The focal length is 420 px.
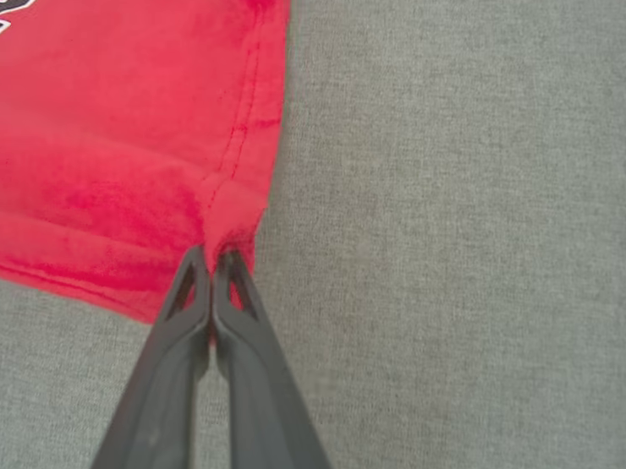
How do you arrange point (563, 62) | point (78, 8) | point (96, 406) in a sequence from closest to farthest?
point (96, 406) < point (78, 8) < point (563, 62)

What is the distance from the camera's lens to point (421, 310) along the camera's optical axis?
0.178 m

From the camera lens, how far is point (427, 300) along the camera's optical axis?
179 mm

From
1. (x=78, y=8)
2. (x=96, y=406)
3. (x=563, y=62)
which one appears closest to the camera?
(x=96, y=406)

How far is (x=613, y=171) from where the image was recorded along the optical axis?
0.197 m

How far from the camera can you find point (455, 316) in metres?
0.178

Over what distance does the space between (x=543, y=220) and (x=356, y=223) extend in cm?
7.5

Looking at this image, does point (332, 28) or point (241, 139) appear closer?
point (241, 139)

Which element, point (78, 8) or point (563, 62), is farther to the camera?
point (563, 62)

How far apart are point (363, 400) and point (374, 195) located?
0.083 meters

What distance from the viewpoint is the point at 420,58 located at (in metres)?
0.205

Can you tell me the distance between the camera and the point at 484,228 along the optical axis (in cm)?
18.7

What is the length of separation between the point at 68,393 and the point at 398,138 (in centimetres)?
18.2

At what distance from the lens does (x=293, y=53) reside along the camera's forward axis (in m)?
0.203

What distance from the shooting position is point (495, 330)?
178 mm

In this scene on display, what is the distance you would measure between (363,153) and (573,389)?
0.121 m

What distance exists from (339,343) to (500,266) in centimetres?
7.1

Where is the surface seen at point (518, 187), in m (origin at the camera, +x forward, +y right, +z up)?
(0.192, 0.084, 0.020)

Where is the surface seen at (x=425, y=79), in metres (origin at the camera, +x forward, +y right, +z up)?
(0.202, 0.051, 0.072)

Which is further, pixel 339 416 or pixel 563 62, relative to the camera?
pixel 563 62

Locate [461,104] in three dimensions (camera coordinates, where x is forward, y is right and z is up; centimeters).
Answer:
(20.0, 6.6, 5.9)

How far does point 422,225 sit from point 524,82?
0.085 meters

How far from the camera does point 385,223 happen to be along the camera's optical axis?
18.4 cm
